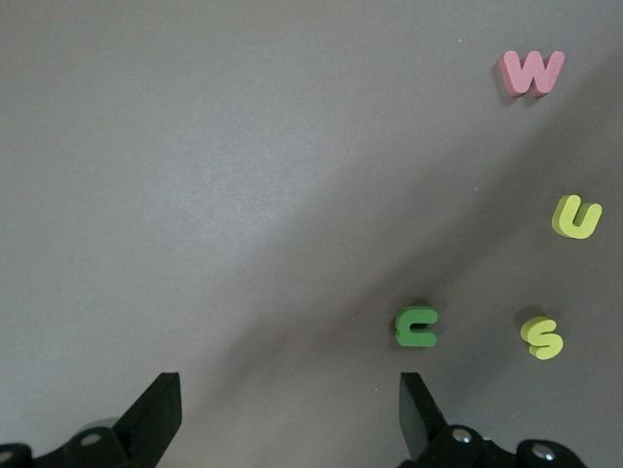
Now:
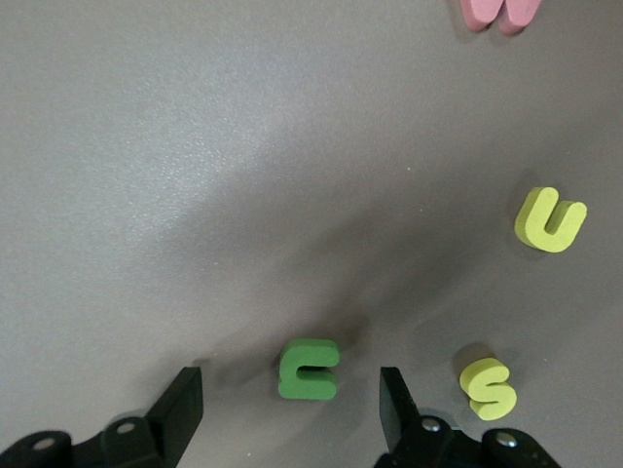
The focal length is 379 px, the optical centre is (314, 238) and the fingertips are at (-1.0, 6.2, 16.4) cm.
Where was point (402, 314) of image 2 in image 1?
[477, 287]
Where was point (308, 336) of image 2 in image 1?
[414, 303]
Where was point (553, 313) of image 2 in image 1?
[585, 282]
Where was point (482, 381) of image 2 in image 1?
[537, 331]
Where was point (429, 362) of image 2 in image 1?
[498, 320]
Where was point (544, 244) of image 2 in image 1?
[574, 233]
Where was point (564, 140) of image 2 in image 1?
[581, 163]
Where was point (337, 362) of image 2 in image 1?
[436, 319]
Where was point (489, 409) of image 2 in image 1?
[543, 351]
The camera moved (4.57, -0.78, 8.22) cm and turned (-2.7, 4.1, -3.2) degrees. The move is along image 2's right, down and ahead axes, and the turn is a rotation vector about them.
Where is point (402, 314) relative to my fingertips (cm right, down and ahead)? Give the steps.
Same point in image 1: (477, 287)
Lens distortion: small
With the camera's turn undone = (477, 287) rotated by (2.7, -4.1, 3.2) degrees = (443, 276)
Disparity in x = 443 - 402 = 41 px
Pixels from centre = 443 - 314 = 129 px
Depth = (focal length * move right - pixels from centre * move ahead) / disparity = (379 * 4.57 - 129 * 8.22) / 41 = (1732.03 - 1060.38) / 41 = 671.65 / 41 = 16.4 cm
Right of the camera = (x - centre x) * depth / focal length = (402 - 314) * 16.4 / 379 = 3.8 cm
Down from the camera = (y - centre y) * depth / focal length = (314 - 238) * 16.4 / 379 = 3.3 cm
From the fingertips = (right, down, depth) - fingertips = (3.8, 3.3, 16.4) - (-1.0, 6.2, 16.4) = (4.8, -2.9, 0.0) cm
Is that point where the fingertips would close? no
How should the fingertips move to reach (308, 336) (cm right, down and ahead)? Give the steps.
Same point in image 1: (414, 303)
Lens distortion: small
With the camera's turn undone = (414, 303) rotated by (2.7, -4.1, 3.2) degrees = (382, 288)
Disparity in x = 382 - 308 = 74 px
Pixels from centre = 382 - 314 = 68 px
Depth = (focal length * move right - pixels from centre * move ahead) / disparity = (379 * 4.57 - 68 * 8.22) / 74 = (1732.03 - 558.96) / 74 = 1173.07 / 74 = 15.9 cm
Right of the camera = (x - centre x) * depth / focal length = (308 - 314) * 15.9 / 379 = -0.3 cm
Down from the camera = (y - centre y) * depth / focal length = (336 - 238) * 15.9 / 379 = 4.1 cm
From the fingertips = (right, down, depth) - fingertips = (-0.3, 4.1, 15.9) - (-1.0, 6.2, 16.4) = (0.7, -2.1, -0.5) cm
Is that point where the fingertips would close? no
